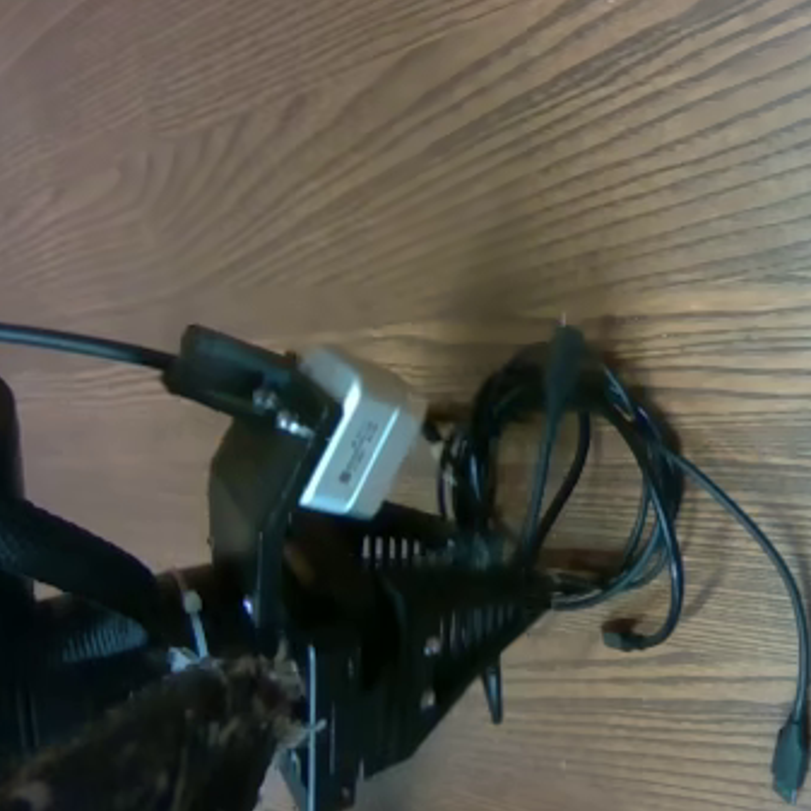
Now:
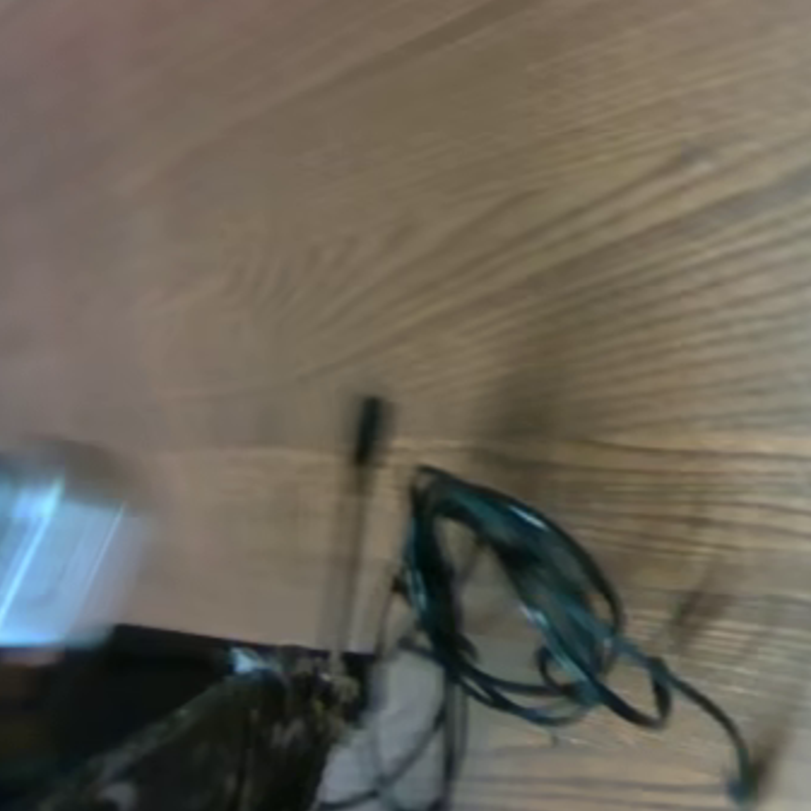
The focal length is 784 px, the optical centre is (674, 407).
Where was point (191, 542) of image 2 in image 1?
[121, 463]
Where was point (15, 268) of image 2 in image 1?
out of view
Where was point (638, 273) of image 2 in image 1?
[550, 127]
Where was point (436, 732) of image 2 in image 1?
hidden
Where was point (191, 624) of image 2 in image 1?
[134, 547]
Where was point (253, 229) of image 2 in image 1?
[136, 117]
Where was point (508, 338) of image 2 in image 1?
[421, 212]
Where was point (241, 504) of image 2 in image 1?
[166, 418]
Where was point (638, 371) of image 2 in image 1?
[559, 236]
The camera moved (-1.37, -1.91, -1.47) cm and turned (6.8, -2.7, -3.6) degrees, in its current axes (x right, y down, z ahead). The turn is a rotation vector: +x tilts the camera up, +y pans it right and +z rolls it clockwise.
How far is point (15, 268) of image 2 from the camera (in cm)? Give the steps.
In image 1: out of view, so can't triangulate
Depth ≈ 72.3 cm
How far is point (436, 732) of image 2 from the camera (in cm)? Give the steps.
In image 1: hidden, so can't triangulate
Depth ≈ 47.0 cm
